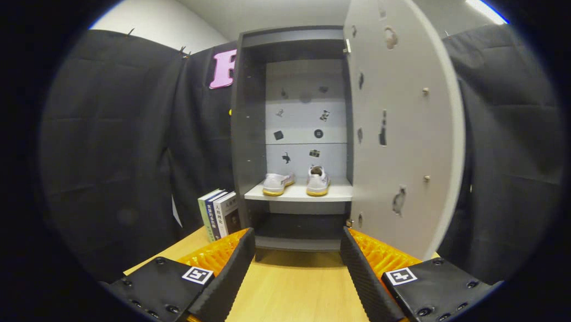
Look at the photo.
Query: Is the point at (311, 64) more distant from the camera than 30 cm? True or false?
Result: True.
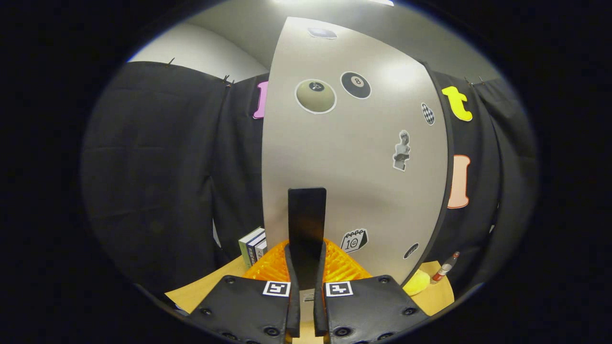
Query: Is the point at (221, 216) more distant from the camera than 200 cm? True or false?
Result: False.
